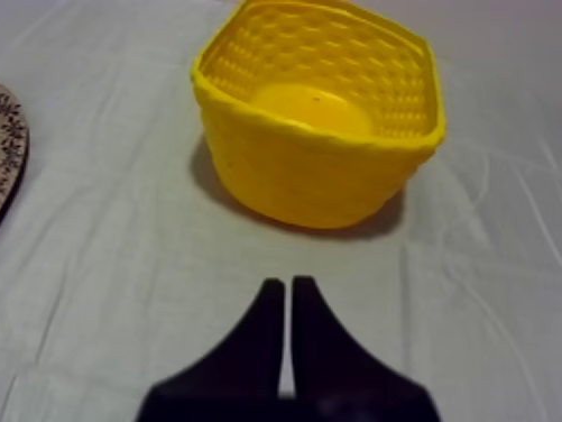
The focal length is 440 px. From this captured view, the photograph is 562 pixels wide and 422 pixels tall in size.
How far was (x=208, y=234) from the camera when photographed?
0.321m

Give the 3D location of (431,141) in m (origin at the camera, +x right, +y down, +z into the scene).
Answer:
(0.097, -0.045, 0.267)

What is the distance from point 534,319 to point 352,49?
31.4 centimetres

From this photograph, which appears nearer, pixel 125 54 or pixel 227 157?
pixel 227 157

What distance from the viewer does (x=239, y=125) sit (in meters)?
0.265

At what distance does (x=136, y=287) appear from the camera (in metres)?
0.280

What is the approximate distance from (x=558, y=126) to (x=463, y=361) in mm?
468

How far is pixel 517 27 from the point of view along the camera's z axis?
56.2cm

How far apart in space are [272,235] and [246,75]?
0.166 m

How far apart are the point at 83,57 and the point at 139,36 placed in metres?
0.080

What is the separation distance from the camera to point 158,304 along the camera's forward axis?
0.904 feet

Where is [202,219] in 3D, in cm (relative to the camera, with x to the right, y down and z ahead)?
(-6.0, 0.6, 32.9)

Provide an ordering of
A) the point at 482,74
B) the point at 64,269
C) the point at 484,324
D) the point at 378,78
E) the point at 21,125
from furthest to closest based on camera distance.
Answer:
1. the point at 482,74
2. the point at 378,78
3. the point at 21,125
4. the point at 484,324
5. the point at 64,269

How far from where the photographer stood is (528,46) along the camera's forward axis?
580 mm

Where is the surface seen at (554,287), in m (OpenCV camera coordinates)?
(0.256, 0.073, 0.346)

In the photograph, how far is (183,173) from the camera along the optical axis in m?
0.355

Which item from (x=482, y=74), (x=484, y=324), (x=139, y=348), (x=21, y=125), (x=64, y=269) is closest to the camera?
(x=139, y=348)

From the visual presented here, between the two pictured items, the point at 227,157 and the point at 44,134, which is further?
the point at 44,134

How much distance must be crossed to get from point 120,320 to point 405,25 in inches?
22.24

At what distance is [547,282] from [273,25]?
36.5 centimetres

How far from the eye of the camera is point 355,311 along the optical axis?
0.983 feet

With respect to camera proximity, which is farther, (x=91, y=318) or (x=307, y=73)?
(x=307, y=73)

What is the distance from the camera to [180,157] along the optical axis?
36.7 centimetres
